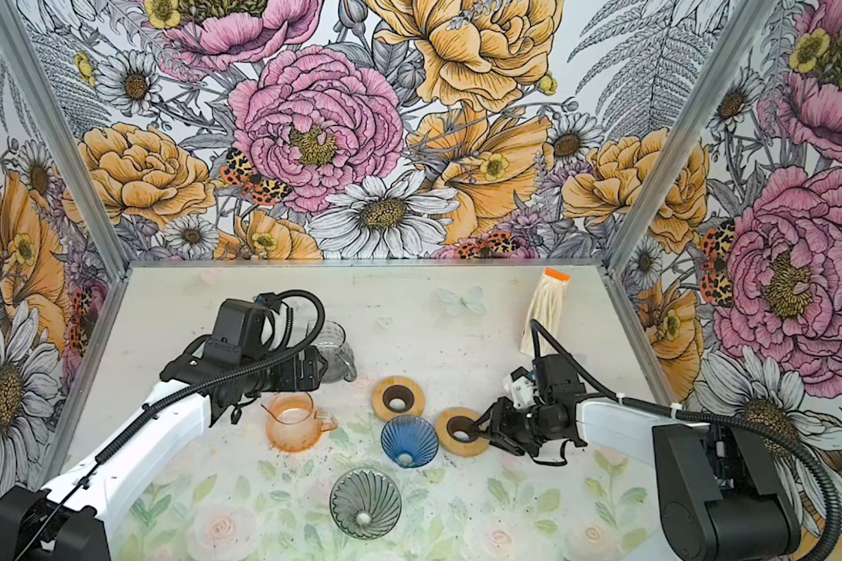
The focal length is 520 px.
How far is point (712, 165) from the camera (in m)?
0.956
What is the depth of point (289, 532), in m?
0.849
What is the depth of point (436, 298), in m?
1.183
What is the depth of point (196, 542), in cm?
83.8
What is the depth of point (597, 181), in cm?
111.0
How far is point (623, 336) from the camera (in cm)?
112.0
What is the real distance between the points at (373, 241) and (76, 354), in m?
0.700
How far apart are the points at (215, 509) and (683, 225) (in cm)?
103.6
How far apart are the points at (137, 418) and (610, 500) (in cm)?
78.1
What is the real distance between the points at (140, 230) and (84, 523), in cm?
90.6
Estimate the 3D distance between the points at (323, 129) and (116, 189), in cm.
46.9
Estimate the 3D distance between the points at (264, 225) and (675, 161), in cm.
86.3
